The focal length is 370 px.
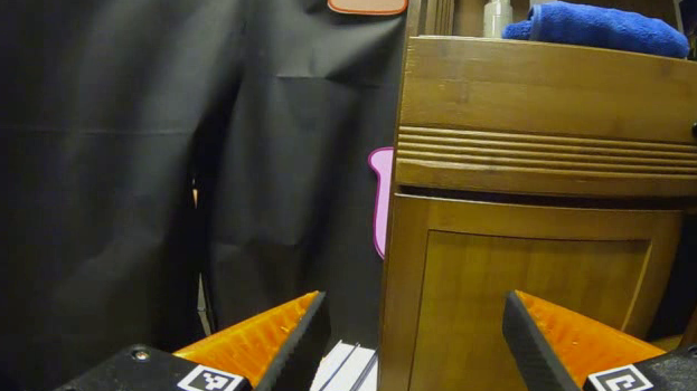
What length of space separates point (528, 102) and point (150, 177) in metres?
0.51

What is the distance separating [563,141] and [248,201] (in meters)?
0.54

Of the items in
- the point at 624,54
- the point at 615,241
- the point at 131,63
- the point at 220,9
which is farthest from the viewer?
the point at 220,9

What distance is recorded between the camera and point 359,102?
0.66 metres

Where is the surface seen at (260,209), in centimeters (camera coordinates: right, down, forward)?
(-16.6, 3.4, 65.8)

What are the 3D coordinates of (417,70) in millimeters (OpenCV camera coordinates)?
(57, -119, 279)

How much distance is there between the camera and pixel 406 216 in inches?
11.97

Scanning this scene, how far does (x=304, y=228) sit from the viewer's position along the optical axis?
0.68 m

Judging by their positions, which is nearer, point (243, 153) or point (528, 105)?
point (528, 105)

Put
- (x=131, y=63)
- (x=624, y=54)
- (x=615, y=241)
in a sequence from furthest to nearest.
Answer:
(x=131, y=63) → (x=615, y=241) → (x=624, y=54)

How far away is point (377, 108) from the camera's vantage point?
651 millimetres

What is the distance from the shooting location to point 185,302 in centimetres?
61.2

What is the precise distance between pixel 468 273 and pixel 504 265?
0.03 m

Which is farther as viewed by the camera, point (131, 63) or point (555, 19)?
point (131, 63)

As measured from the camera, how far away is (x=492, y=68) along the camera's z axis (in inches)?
10.01

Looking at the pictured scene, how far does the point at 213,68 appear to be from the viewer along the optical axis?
1.842 feet

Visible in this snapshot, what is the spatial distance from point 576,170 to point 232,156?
1.837 ft

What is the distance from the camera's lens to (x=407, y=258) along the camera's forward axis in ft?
1.03

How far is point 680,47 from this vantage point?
7.80 inches

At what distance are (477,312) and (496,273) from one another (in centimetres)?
5.1

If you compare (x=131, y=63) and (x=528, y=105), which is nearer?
(x=528, y=105)

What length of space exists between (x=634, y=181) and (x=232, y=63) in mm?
645

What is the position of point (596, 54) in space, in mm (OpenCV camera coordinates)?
(197, -123, 214)
